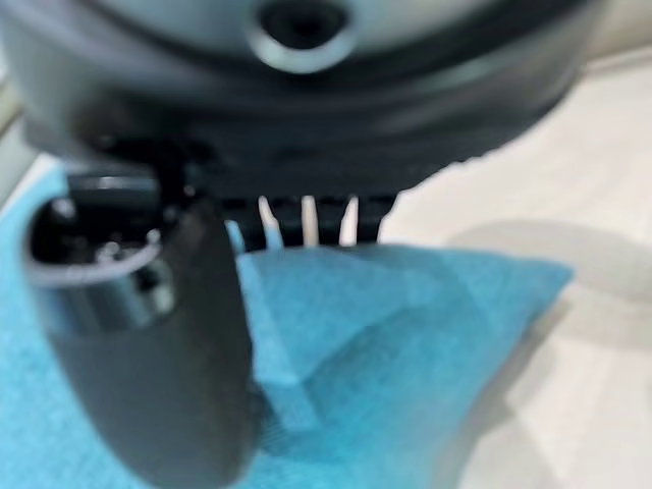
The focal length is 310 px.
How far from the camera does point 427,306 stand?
101 mm

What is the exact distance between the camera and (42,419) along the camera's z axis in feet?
0.21

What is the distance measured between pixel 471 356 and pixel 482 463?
2.11 inches

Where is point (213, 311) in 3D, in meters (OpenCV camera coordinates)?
(-0.024, 0.012, 0.065)

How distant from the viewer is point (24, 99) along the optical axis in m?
0.05

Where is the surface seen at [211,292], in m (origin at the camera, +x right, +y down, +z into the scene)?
(-0.024, 0.008, 0.064)

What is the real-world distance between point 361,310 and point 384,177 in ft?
0.15

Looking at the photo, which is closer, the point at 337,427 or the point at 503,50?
the point at 503,50

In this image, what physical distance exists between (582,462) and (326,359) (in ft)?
0.32

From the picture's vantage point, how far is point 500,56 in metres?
0.04

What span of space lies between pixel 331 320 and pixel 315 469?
1.95 inches

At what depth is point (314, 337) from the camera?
3.82 inches

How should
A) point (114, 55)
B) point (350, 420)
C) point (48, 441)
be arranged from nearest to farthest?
point (114, 55) → point (48, 441) → point (350, 420)

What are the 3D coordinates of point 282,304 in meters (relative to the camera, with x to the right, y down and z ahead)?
(-0.013, 0.015, 0.096)

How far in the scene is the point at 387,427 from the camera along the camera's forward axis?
98 millimetres

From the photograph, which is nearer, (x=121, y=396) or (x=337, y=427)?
(x=121, y=396)

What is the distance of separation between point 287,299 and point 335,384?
0.03m

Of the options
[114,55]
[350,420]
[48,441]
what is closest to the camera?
[114,55]

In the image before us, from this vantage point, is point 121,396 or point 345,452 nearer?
point 121,396

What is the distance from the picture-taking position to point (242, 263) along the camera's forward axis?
9.4cm

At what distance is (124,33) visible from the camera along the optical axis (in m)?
0.04

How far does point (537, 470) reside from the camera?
11.1 centimetres
